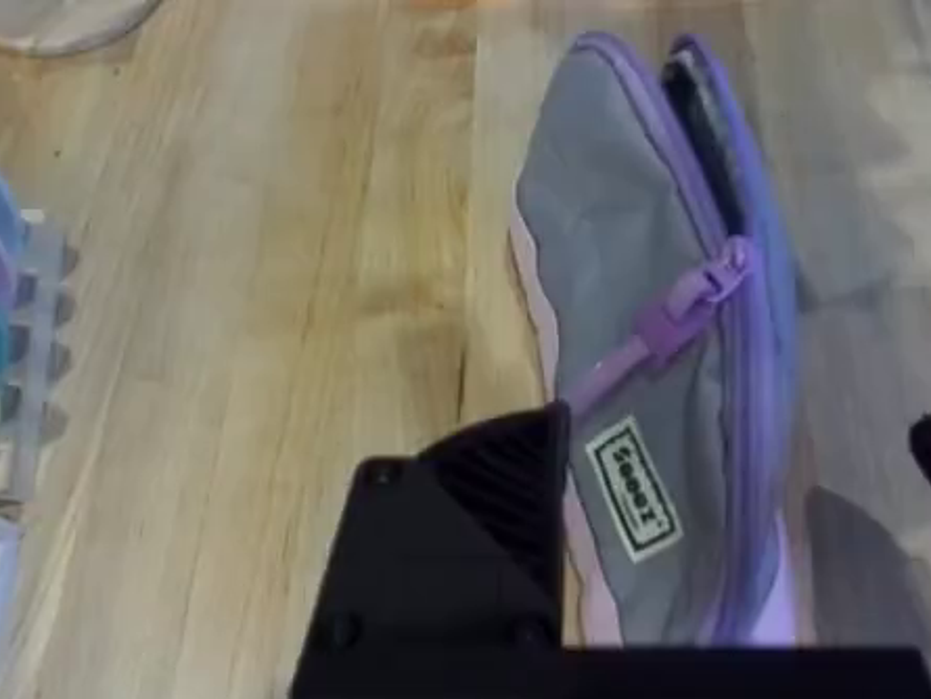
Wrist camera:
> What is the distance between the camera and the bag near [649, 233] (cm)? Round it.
24cm
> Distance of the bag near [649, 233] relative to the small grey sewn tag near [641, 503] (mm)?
83mm
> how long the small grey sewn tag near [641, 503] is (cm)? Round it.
4cm
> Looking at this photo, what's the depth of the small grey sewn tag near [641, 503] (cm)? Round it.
23cm
